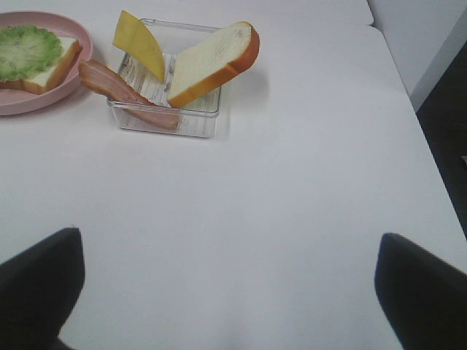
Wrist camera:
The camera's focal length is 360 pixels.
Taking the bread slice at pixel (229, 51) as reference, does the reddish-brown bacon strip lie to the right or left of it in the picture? left
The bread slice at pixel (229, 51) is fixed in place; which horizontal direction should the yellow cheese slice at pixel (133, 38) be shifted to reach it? right
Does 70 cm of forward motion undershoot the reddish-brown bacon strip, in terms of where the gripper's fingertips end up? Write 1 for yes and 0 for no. 0
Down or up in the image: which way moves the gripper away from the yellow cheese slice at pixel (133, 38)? down
